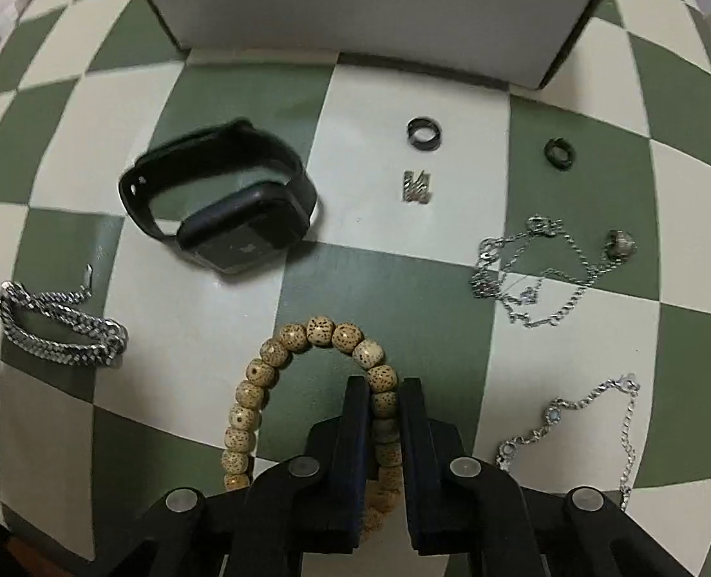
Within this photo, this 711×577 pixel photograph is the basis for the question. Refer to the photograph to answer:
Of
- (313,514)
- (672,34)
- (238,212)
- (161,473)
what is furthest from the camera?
(672,34)

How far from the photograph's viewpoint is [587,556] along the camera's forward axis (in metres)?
0.044

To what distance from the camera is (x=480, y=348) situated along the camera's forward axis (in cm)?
13.0

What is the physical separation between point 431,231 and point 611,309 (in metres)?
0.077

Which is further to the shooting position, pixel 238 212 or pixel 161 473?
pixel 161 473

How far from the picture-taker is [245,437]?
0.411ft

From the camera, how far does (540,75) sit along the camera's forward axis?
134 mm

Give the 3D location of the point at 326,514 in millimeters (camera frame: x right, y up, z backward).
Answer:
(-6, -42, -65)

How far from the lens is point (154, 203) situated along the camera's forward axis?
0.144 m

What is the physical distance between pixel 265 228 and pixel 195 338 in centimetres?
5.1

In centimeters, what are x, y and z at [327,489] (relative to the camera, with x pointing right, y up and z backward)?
(-0.6, -3.9, -7.0)

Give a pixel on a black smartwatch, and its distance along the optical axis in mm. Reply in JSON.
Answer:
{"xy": [232, 211], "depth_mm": 107}

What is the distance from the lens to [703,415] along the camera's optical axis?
0.119 m

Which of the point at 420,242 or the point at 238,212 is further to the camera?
the point at 420,242

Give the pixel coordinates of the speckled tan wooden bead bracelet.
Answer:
[257,385]

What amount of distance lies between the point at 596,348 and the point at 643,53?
0.170 metres

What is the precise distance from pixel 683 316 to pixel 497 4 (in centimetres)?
14.6

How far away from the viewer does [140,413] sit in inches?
5.19

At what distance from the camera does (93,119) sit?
154mm
